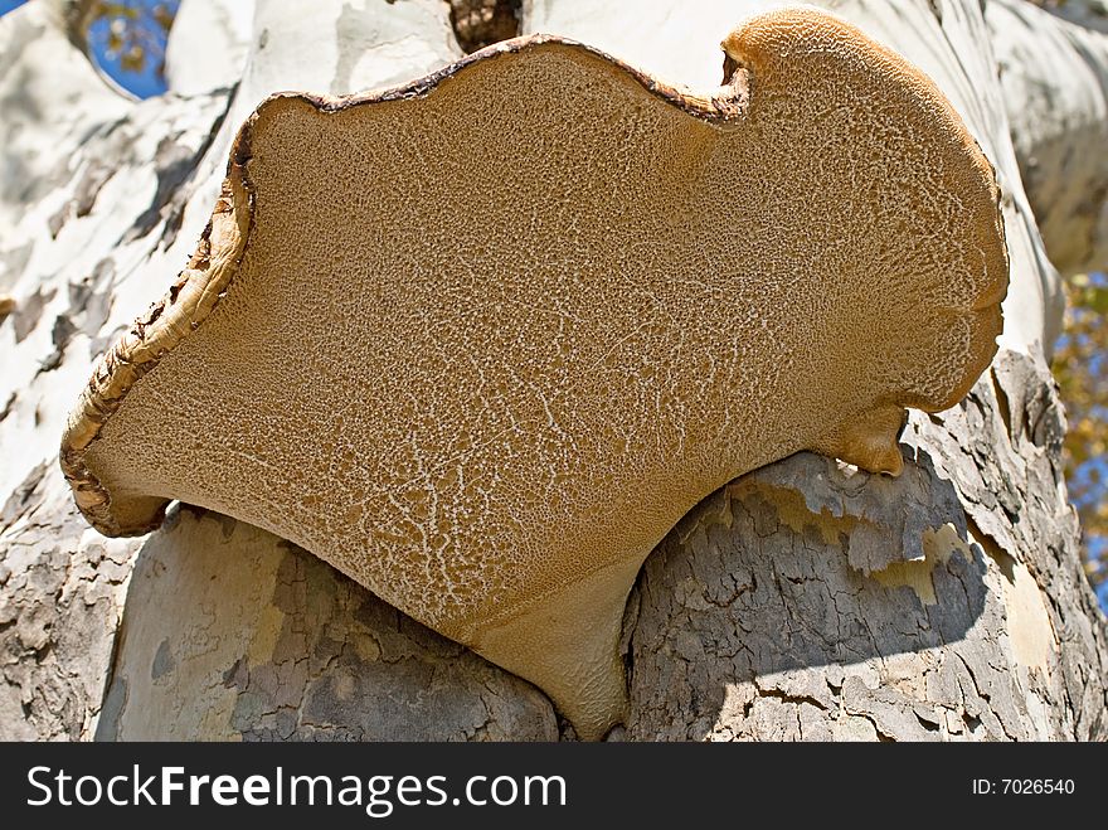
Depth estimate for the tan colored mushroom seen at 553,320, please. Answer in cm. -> 52.2 cm
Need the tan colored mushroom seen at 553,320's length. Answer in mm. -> 300 mm
